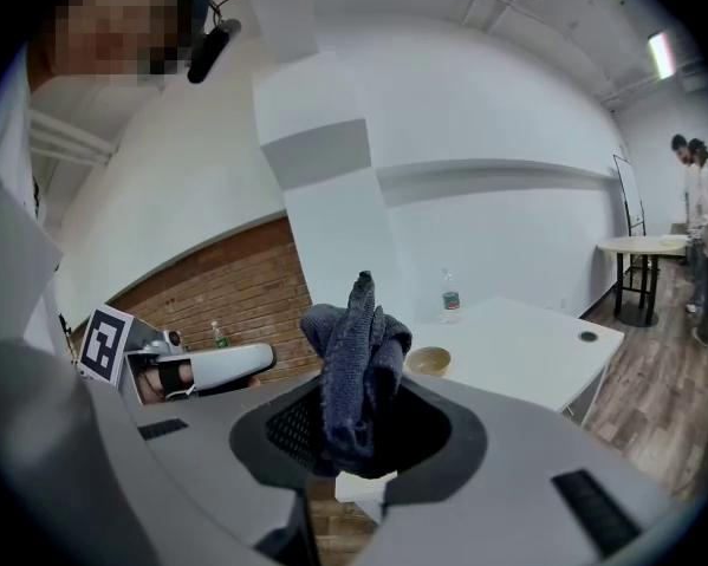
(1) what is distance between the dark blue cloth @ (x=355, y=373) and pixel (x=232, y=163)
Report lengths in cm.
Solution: 124.0 cm
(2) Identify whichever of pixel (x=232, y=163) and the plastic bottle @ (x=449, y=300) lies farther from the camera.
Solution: The more distant is pixel (x=232, y=163).
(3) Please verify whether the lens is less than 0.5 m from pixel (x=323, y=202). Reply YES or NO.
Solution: NO
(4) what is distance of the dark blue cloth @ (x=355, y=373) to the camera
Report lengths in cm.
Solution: It's about 7.6 cm away.
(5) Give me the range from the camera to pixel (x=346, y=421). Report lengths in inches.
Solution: 2.7 in.
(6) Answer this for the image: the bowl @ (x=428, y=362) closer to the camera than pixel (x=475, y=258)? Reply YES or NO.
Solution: YES
